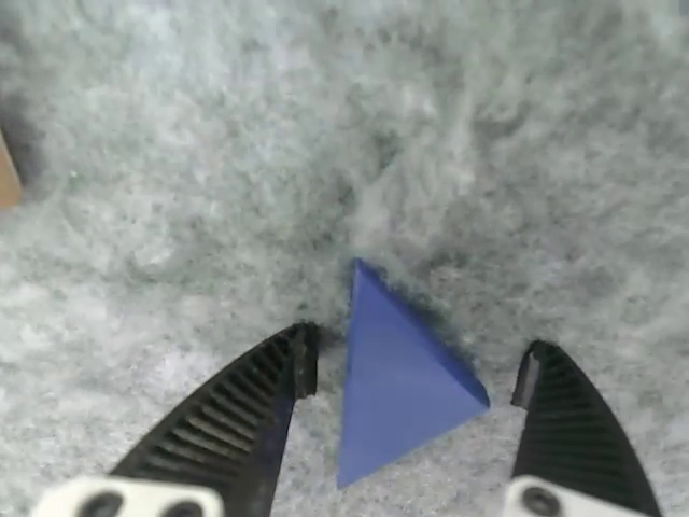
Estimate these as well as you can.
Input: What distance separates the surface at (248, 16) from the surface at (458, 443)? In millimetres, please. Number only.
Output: 122
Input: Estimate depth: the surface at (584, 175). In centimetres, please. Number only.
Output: 9.9
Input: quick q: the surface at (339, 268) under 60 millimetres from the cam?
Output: No
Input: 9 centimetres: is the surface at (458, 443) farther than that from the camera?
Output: Yes
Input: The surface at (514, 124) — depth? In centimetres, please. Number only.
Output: 9.5
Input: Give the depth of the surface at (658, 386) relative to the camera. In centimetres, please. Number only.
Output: 12.5
